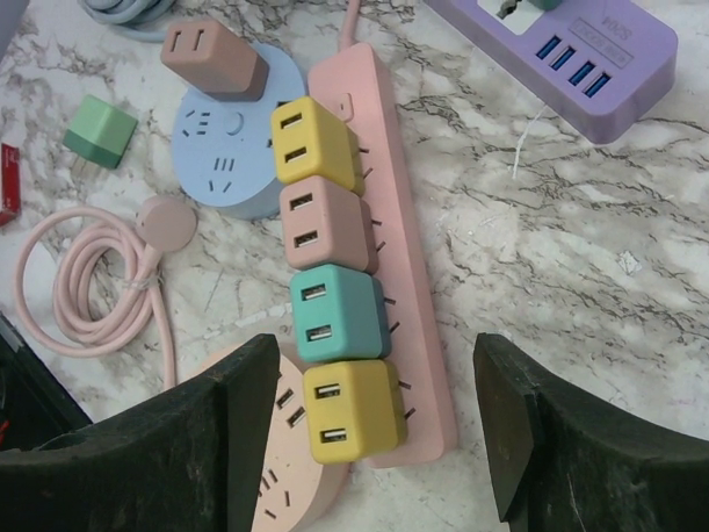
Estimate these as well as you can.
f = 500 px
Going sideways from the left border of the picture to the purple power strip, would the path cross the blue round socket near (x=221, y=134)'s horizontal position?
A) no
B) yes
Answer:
B
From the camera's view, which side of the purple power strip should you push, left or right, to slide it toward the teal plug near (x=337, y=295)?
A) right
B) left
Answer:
A
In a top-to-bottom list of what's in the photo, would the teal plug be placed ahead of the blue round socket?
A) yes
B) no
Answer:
B
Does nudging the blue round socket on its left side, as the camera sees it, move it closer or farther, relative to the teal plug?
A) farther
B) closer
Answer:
B
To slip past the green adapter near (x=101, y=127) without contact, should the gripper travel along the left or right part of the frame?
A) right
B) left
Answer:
A
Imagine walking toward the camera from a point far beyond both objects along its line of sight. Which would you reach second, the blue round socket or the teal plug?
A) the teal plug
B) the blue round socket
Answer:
A
